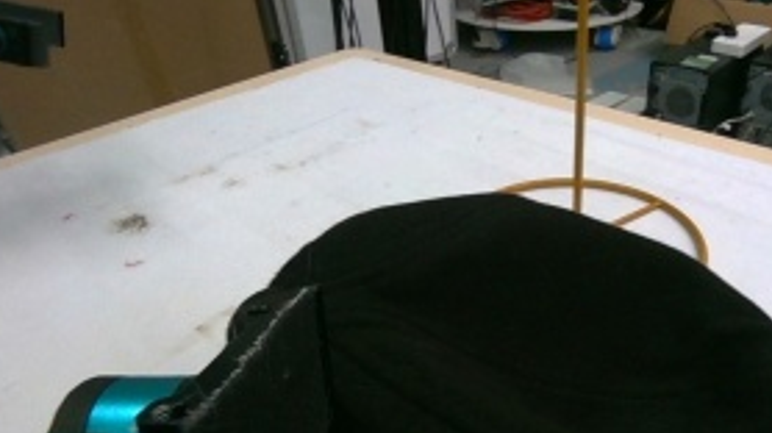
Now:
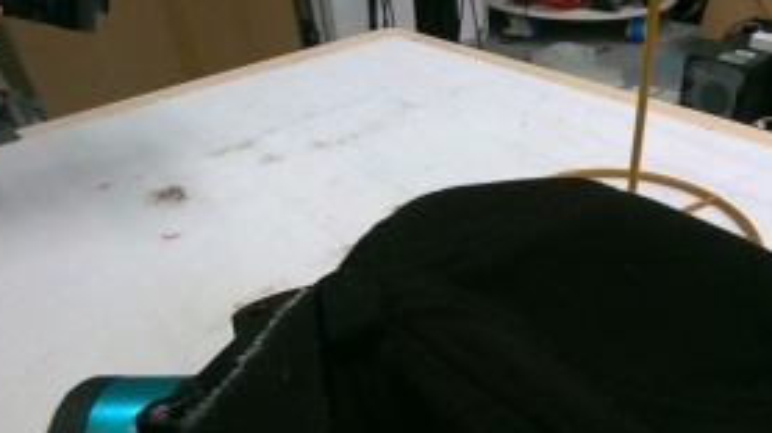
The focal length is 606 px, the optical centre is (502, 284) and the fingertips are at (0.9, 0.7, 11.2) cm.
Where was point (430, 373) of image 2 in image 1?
[347, 380]
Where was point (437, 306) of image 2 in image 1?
[355, 319]
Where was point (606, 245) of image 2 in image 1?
[524, 254]
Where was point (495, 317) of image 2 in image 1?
[413, 326]
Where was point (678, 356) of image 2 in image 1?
[597, 354]
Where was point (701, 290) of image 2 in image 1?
[616, 291]
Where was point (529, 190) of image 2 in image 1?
[451, 206]
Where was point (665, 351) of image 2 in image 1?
[583, 349]
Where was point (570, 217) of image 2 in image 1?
[488, 230]
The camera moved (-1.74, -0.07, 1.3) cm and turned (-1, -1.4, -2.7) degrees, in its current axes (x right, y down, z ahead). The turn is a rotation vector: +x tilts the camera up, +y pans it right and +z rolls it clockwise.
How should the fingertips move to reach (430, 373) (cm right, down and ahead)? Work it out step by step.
Match in image 1: (347, 380)
Lens distortion: small
Without the rotation = (347, 380) rotated by (1, 1.4, 2.7) degrees = (359, 362)
Shift in x = 359 − 430 = -71 px
Pixels from centre = 359 − 502 = -143 px
Depth = (focal length × move right − pixels from centre × move ahead) / shift = (606 × (-1.74) − (-143) × 1.3) / (-71) = (-1054.44 − (-185.9)) / (-71) = -868.54 / (-71) = 12.2 cm
Right of the camera = (x − centre x) × depth / focal length = (430 − 502) × 12.2 / 606 = -1.4 cm
Down from the camera = (y − centre y) × depth / focal length = (373 − 284) × 12.2 / 606 = 1.8 cm
From the fingertips = (right, down, depth) − fingertips = (-1.4, 1.8, 12.2) − (0.9, 0.7, 11.2) = (-2.3, 1.1, 1.0) cm
If I closed now, would that point be between the fingertips? maybe
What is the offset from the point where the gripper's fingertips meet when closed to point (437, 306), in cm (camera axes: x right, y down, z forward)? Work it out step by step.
Match in image 1: (355, 319)
Lens distortion: small
Without the rotation = (355, 319) rotated by (1, 1.4, 2.7) degrees = (369, 302)
Shift in x = 369 − 437 = -68 px
Pixels from centre = 369 − 502 = -133 px
Depth = (focal length × move right − pixels from centre × move ahead) / shift = (606 × (-1.74) − (-133) × 1.3) / (-68) = (-1054.44 − (-172.9)) / (-68) = -881.54 / (-68) = 13.0 cm
Right of the camera = (x − centre x) × depth / focal length = (437 − 502) × 13.0 / 606 = -1.4 cm
Down from the camera = (y − centre y) × depth / focal length = (306 − 284) × 13.0 / 606 = 0.5 cm
From the fingertips = (right, down, depth) − fingertips = (-1.4, 0.5, 13.0) − (0.9, 0.7, 11.2) = (-2.3, -0.2, 1.8) cm
If I closed now, would that point be between the fingertips? no
